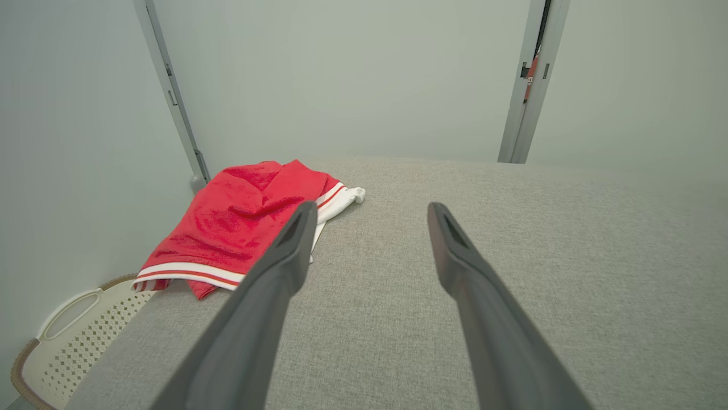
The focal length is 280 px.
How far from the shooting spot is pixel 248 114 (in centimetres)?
84.3

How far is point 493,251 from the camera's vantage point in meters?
0.279

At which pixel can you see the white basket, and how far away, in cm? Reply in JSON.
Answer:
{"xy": [85, 342], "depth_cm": 50.3}

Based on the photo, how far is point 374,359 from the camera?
202 mm

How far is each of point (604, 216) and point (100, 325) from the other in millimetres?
873

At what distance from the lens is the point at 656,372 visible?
0.590ft

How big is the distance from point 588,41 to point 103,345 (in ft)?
4.040

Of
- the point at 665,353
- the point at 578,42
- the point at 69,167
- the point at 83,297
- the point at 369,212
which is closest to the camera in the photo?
the point at 665,353

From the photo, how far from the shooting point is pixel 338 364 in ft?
0.660

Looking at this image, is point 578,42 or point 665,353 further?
point 578,42

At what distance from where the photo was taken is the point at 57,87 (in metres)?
0.434

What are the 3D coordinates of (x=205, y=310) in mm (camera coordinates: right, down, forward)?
(-143, 102, 245)

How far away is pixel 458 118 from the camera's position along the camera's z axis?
0.741m

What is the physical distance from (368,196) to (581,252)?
9.69 inches

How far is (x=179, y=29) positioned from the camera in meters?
0.749

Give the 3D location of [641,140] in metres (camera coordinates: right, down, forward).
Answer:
(0.706, -0.143, 0.679)

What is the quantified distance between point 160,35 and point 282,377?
0.969m

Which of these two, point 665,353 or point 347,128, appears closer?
point 665,353
